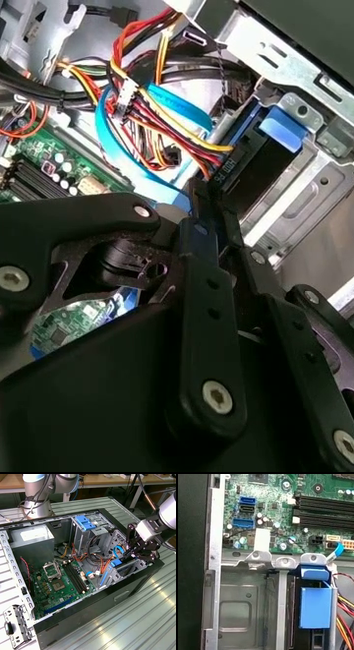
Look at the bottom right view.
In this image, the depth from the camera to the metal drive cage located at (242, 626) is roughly 12.4 inches.
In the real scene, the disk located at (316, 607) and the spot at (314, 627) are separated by 0.5 inches, point to point.
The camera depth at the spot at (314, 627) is 6.4 inches.
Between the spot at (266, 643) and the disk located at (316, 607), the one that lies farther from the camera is the spot at (266, 643).
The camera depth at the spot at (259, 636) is 12.4 inches.
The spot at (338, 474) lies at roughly 12.5 inches from the camera.
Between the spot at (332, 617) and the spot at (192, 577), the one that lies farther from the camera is the spot at (332, 617).
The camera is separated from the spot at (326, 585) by 6.8 inches.
